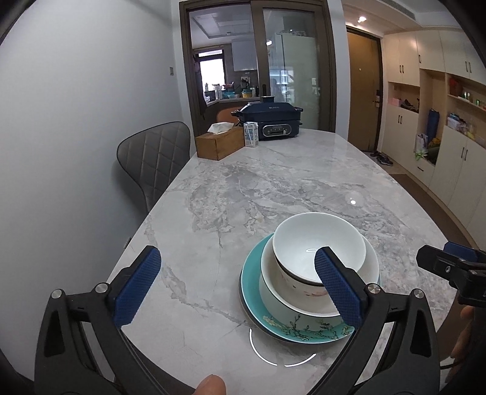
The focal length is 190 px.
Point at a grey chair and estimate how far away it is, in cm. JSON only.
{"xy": [152, 161], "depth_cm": 89.2}
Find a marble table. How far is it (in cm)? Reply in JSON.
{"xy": [273, 188], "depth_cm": 51.1}
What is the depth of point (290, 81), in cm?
176.2
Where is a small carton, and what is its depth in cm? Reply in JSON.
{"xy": [251, 134], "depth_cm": 80.0}
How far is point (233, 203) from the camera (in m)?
0.468
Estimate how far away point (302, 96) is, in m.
1.844
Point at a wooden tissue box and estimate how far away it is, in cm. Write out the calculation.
Pixel: (220, 141)
Edges: (218, 134), (223, 158)
Size in pixels = √((223 − 218)² + (158 − 134)²) = 25 px
True size ≈ 9.8 cm
Distance from the camera = focal length × true size ÷ size in pixels = 190 × 9.8 ÷ 25 = 74.5 cm
